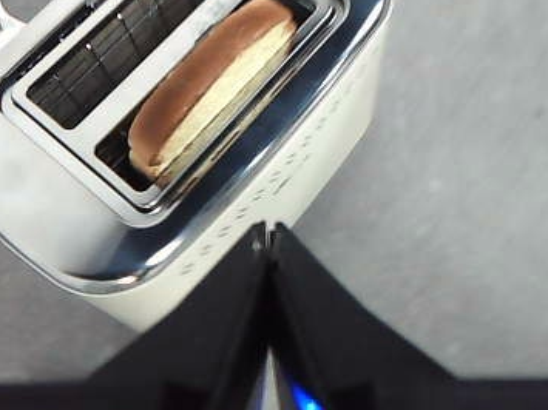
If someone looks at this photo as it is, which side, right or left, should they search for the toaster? left
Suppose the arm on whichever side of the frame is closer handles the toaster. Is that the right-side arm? no
